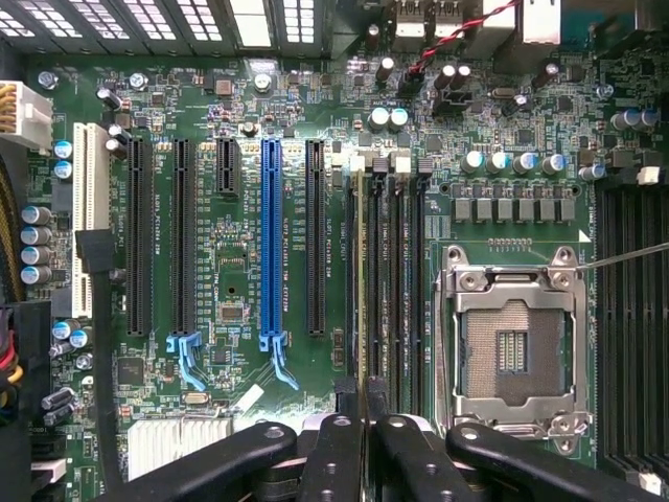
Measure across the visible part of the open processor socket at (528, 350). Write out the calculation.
Physical size ~ 7.3 cm
Edge pixels: (441, 349), (587, 351)
Size in the image = sqrt((587 - 441)**2 + (351 - 349)**2) = 146 px
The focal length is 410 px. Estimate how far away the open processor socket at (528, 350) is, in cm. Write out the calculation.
Depth = focal length * physical size / size in the image = 410 * 7.3 / 146 = 20.5 cm
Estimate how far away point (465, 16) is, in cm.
18.6
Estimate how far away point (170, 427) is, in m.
0.186
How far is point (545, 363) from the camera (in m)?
0.199
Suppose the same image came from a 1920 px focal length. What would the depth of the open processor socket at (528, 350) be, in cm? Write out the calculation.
Depth = focal length * physical size / size in the image = 1920 * 7.3 / 146 = 96.0 cm
